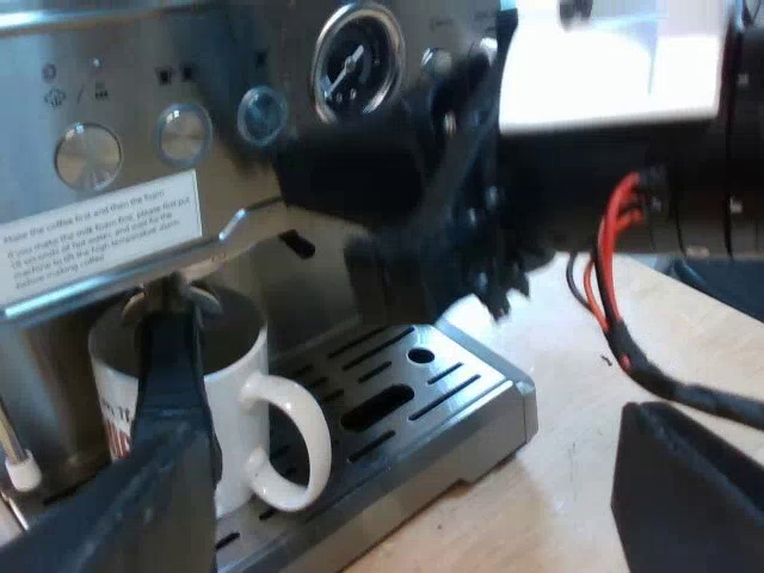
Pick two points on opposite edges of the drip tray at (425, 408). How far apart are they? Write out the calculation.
True size ≈ 12.7 cm
Edge pixels: (298, 359), (404, 520)
Size in the image = √((404 - 298)² + (520 - 359)²) = 193 px
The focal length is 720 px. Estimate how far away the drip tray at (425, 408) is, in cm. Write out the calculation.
Depth = focal length · true size / size in the image = 720 · 12.7 / 193 = 47.4 cm
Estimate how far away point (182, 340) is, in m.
0.266
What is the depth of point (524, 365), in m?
0.585
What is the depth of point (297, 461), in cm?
41.0
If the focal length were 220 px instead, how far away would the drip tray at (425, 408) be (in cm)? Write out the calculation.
Depth = focal length · true size / size in the image = 220 · 12.7 / 193 = 14.5 cm
